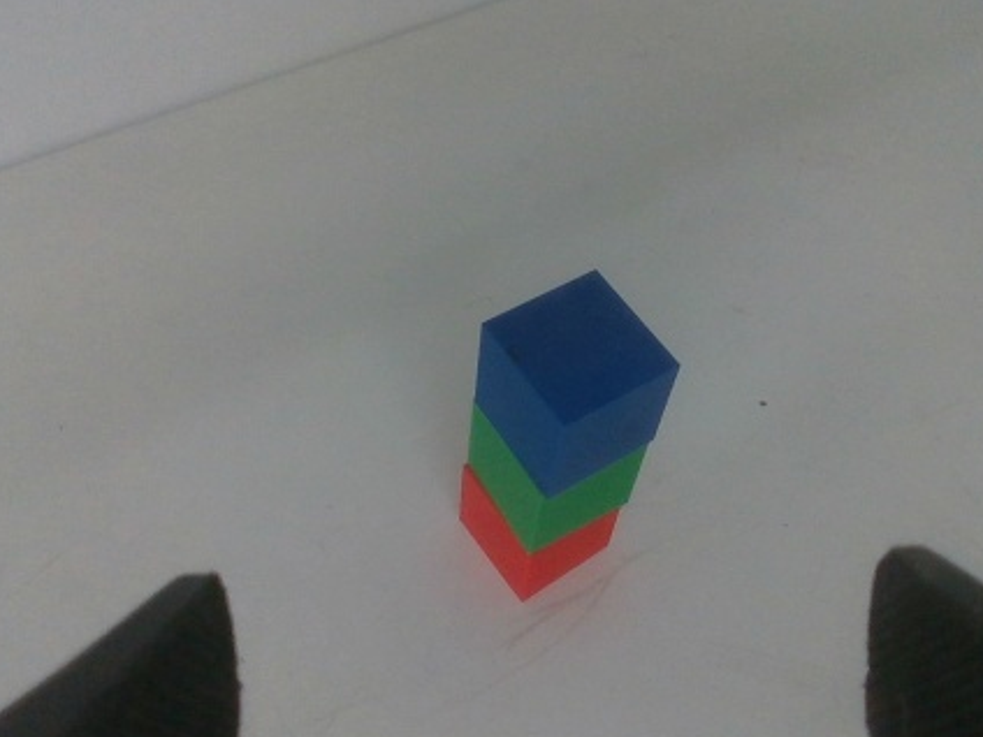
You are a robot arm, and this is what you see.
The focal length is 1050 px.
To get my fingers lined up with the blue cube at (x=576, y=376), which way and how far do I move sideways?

Right: 0.012 m

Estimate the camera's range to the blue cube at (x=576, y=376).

0.350 m

